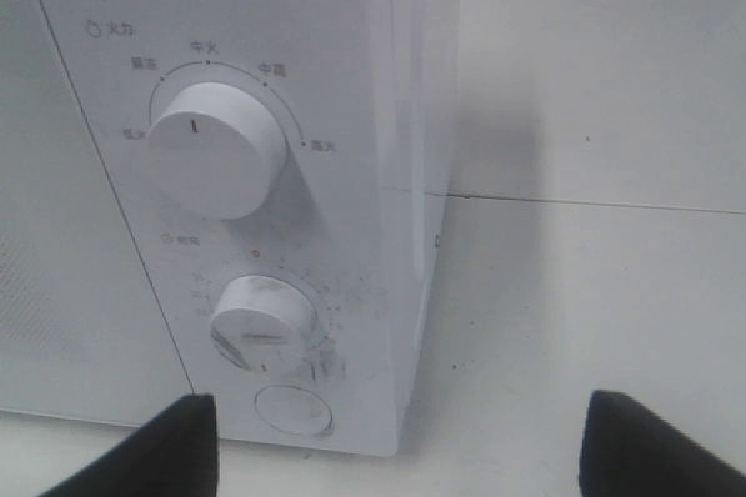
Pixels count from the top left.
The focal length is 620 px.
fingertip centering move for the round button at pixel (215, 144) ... 5.0 cm left and 4.4 cm up.
